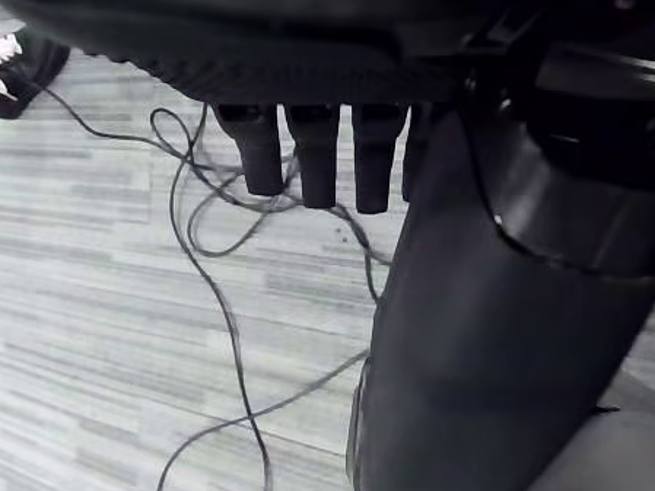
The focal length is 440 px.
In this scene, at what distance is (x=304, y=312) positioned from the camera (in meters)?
0.73

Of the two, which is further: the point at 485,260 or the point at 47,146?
the point at 47,146

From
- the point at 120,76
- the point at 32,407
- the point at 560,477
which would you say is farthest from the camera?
the point at 32,407

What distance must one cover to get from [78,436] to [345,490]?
61.8 centimetres

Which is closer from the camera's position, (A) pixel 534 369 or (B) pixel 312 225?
(A) pixel 534 369

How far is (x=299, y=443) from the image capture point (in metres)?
0.76

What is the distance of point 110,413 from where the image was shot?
37.82 inches

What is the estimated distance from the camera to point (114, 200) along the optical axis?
2.994ft

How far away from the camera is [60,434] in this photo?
3.401ft

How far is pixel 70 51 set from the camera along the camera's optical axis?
3.100ft

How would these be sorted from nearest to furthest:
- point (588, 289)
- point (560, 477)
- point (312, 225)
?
point (588, 289) → point (560, 477) → point (312, 225)

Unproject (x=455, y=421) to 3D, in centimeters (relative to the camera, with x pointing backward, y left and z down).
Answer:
(-8.0, -2.4, 3.3)

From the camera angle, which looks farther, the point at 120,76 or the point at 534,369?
the point at 120,76

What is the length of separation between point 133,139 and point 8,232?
1.378 ft

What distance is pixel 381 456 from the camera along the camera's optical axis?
97mm

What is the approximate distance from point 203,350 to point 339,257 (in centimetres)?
32.5

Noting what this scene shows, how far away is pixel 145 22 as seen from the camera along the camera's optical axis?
5.4 centimetres

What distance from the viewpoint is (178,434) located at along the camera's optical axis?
87.9 cm

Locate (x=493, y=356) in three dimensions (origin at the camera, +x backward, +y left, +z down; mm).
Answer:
(-67, -26, 17)

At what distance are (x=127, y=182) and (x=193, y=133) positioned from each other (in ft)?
0.58

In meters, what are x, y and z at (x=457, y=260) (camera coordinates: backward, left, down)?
(-0.064, -0.019, 0.002)

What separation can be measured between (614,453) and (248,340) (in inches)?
28.41
